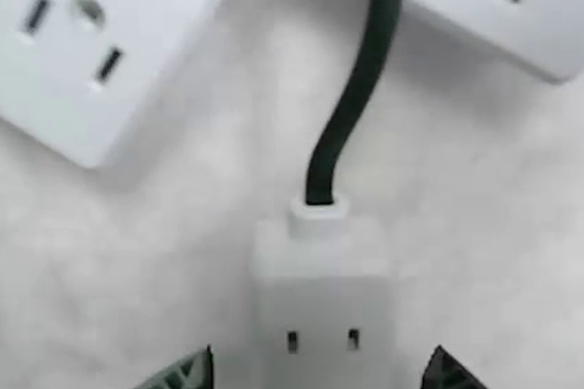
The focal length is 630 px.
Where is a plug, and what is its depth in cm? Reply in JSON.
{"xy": [324, 267], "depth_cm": 10.3}
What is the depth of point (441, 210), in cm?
12.9
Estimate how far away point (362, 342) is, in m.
0.11
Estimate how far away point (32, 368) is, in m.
0.15
